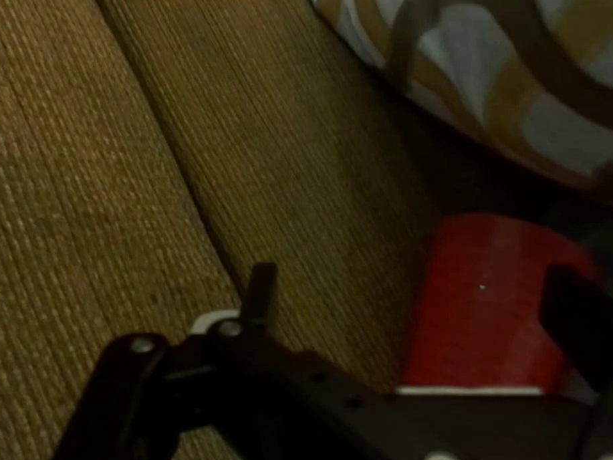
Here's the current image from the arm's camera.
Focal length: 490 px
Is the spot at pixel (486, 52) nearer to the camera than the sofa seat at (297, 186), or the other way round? The spot at pixel (486, 52)
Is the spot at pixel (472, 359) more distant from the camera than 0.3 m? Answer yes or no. No
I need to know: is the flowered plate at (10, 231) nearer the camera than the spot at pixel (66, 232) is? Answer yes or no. Not in view
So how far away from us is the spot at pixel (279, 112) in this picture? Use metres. 0.267 m
